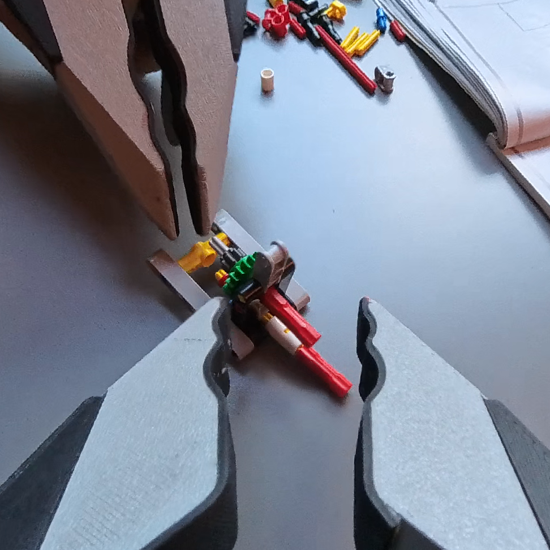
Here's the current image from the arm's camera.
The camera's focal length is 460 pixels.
### Please identify which of the yellow connector at x=196, y=258 and the surface at x=323, y=492 is nearest the camera.
The surface at x=323, y=492.

### depth from camera for the surface at x=222, y=1
Roughly is fine.
185 millimeters.

### I'd like the distance from the camera to the surface at x=202, y=253. Roughly is fine.
188 millimeters.

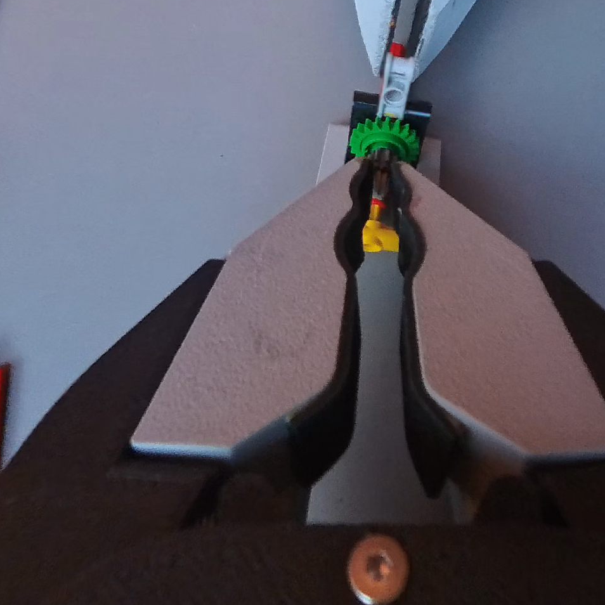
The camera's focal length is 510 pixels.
### Please identify which of the green gear at x=382, y=140 and the surface at x=600, y=549 is nearest the camera.
The surface at x=600, y=549.

### depth from camera for the surface at x=165, y=378
Roughly is fine.
81 millimeters.

### I'd like the distance from the camera to the surface at x=272, y=278. Roughly is fine.
94 millimeters.

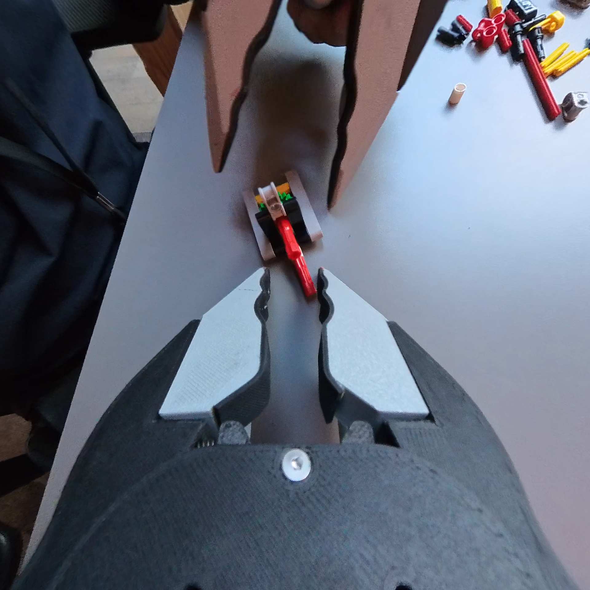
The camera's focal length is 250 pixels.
### Please identify which of the surface at x=431, y=380 and the surface at x=582, y=211 is nearest the camera.
The surface at x=431, y=380.

### depth from camera for the tan tube at x=457, y=92
Roughly is fine.
161 millimeters.

### I'd like the distance from the camera to the surface at x=504, y=59. Roughly is fine.
170 millimeters.

